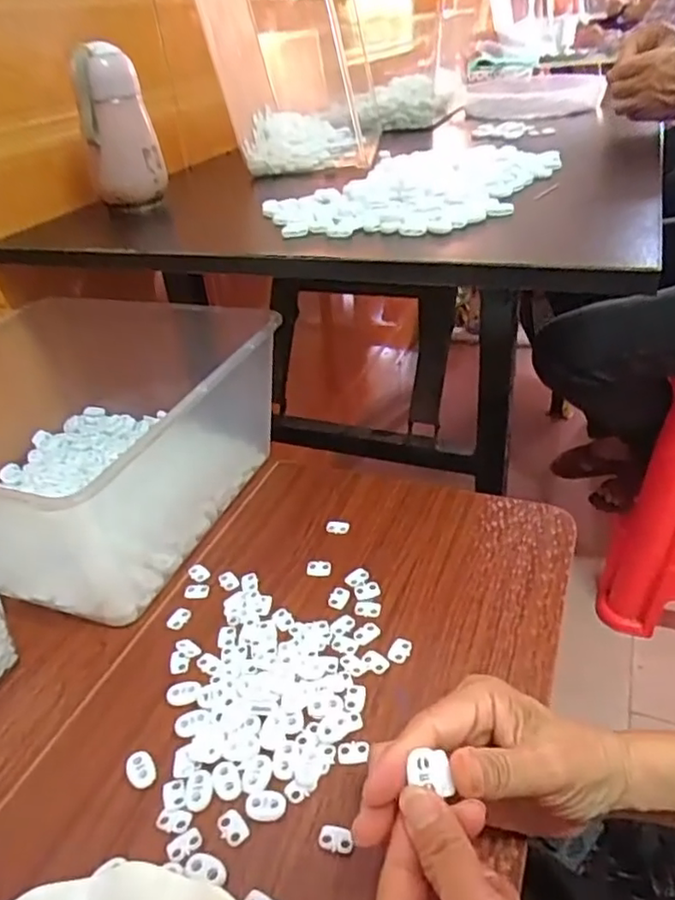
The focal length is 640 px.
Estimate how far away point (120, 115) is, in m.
0.626
